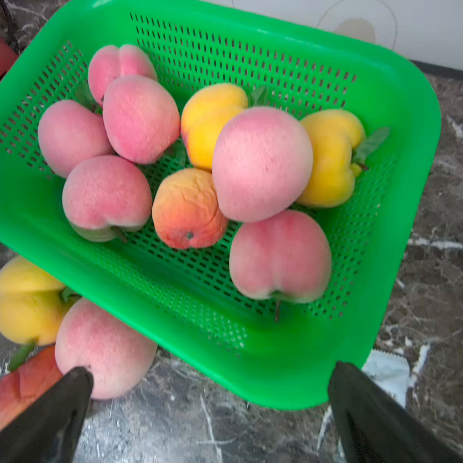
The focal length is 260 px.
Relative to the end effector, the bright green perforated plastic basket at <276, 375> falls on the right.
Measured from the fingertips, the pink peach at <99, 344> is 13.3 cm away.
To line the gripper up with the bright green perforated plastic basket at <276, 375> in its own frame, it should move 3.8 cm right and 5.7 cm down.
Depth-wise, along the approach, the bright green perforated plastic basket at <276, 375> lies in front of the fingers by 4.2 cm.
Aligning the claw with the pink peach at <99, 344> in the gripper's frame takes 8.6 cm left and 7.0 cm down.
